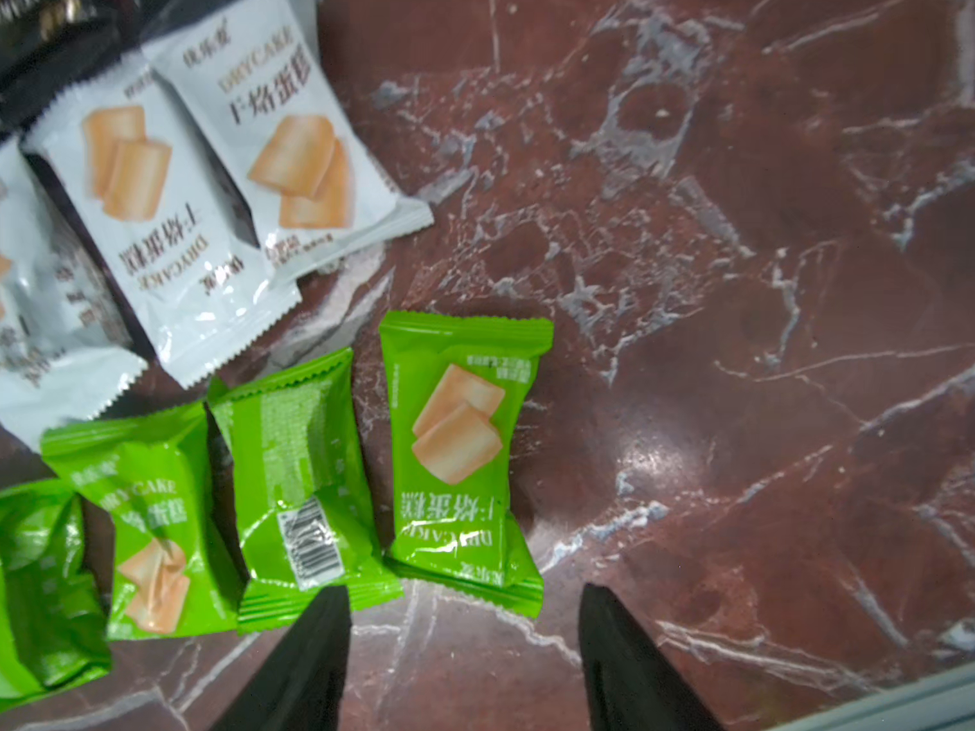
Determine the left-right offset of the green cookie packet seen at (3, 542) from the fingertips. Answer: left 15.0 centimetres
What distance along the pointing axis separates the jaws from the green cookie packet seen at (3, 542)? Answer: 3.8 centimetres
where's the black packet seen at (29, 36) from the tool tip, lateral vertical and depth Answer: left 13.2 centimetres / up 11.2 centimetres / forward 9.4 centimetres
